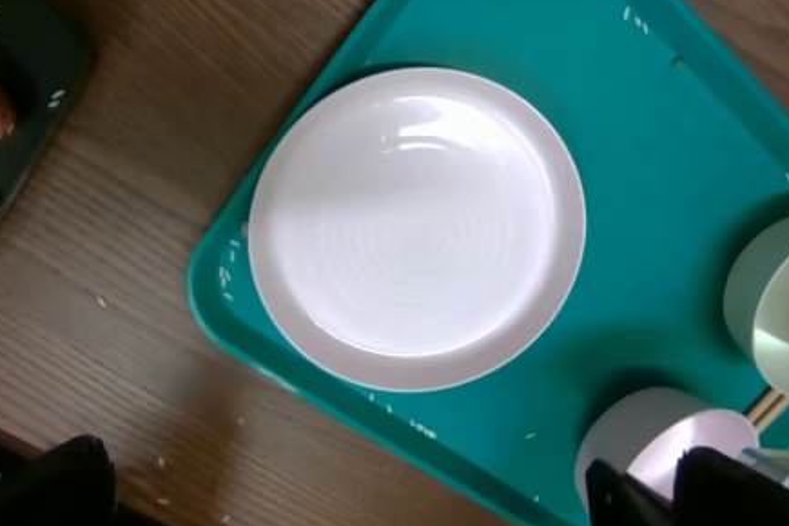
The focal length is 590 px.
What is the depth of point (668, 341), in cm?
39.0
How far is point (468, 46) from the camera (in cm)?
31.1
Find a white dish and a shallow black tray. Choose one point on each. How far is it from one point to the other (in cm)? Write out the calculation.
White dish: pixel (419, 214), depth ≈ 33.7 cm
Shallow black tray: pixel (37, 53), depth ≈ 28.3 cm
Offset in the image plane ≈ 20.2 cm
Depth offset = 33.7 − 28.3 = 5.4 cm
Straight-line distance = √(offset in the image plane² + depth offset²) = √(20.2² + 5.4²) = 20.9 cm
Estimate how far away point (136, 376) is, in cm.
35.4
